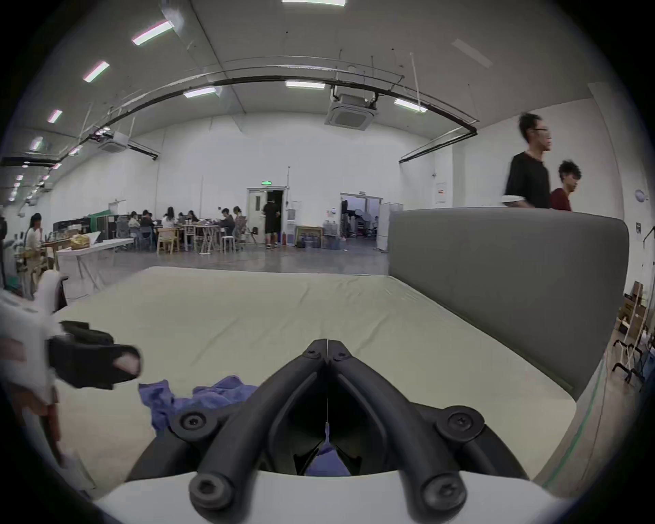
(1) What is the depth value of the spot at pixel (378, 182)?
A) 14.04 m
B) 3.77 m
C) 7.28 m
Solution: C) 7.28 m
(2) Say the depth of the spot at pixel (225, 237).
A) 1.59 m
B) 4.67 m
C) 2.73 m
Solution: B) 4.67 m
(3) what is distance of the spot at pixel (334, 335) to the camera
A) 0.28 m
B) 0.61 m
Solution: B) 0.61 m
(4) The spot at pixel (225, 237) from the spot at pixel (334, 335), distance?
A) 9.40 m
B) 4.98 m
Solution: B) 4.98 m
